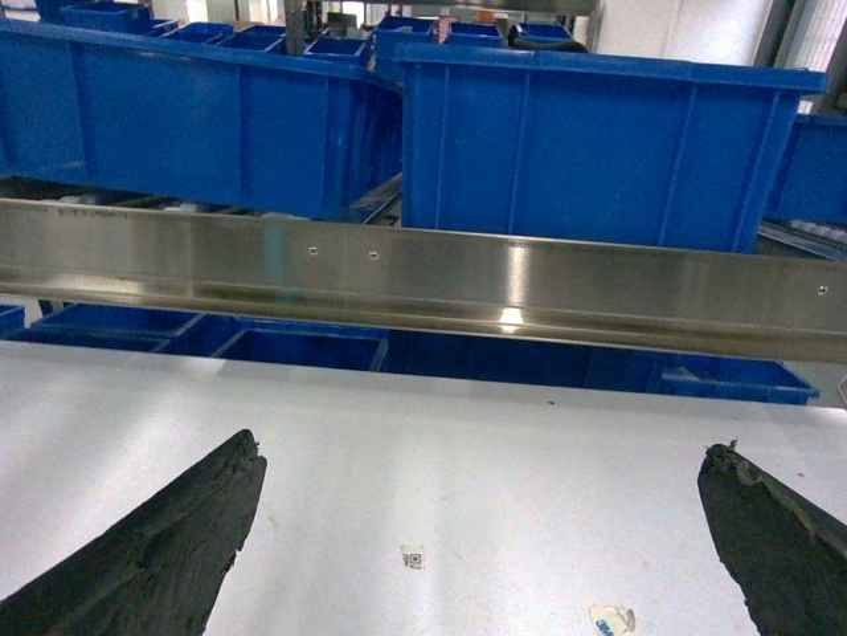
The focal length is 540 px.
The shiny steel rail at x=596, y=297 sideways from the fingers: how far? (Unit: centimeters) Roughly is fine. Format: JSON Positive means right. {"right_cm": 12}
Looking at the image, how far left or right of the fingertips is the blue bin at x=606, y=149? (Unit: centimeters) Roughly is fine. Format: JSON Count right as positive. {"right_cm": 13}
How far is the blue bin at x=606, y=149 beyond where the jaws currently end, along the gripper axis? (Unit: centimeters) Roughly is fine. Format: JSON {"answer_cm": 40}
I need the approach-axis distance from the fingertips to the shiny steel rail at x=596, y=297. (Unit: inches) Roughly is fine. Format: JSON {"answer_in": 13}
